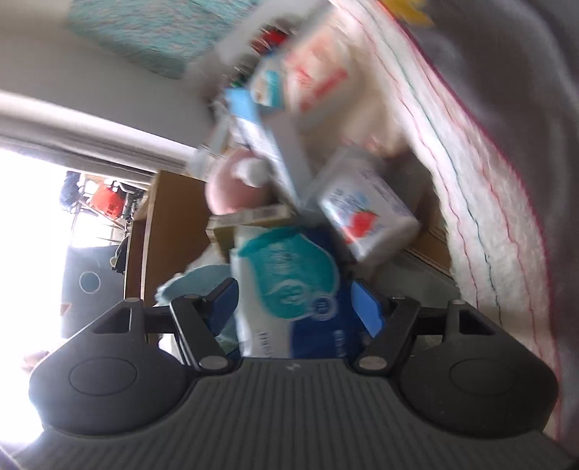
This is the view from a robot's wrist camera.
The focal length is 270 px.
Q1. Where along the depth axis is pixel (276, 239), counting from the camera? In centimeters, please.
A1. 21.5 centimeters from the camera.

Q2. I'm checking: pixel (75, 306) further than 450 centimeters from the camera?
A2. no

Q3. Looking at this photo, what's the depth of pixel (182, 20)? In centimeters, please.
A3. Estimated at 129.8 centimeters.

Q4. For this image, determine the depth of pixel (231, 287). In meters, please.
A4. The camera is 0.119 meters from pixel (231, 287).

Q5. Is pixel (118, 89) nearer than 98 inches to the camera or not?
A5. yes

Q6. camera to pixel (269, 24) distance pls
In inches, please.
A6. Looks like 56.0 inches.

